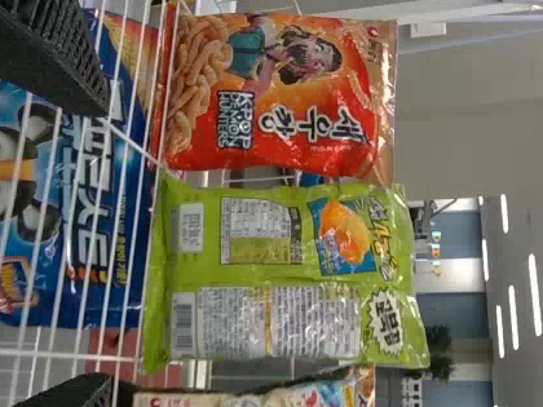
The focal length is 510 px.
The snack bag near x=278, y=89 — how long is it?
(A) 0.313 m
(B) 0.205 m
(C) 0.134 m
(D) 0.088 m
(B)
What's the camera depth reading for the snack bag near x=278, y=89?
(A) 0.224 m
(B) 0.437 m
(C) 0.855 m
(B)
